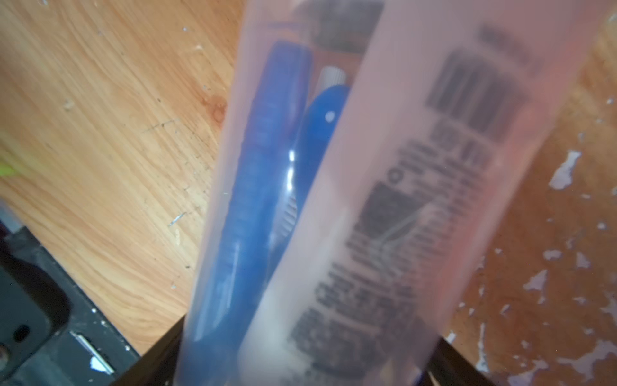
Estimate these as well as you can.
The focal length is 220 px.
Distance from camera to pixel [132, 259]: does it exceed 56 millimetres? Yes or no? yes
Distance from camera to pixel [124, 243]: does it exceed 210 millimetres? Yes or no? no
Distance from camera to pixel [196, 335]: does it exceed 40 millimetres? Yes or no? yes
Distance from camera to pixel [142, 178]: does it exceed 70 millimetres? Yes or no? yes
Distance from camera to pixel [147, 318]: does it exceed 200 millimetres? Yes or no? no
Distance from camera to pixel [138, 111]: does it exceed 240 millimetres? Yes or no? no
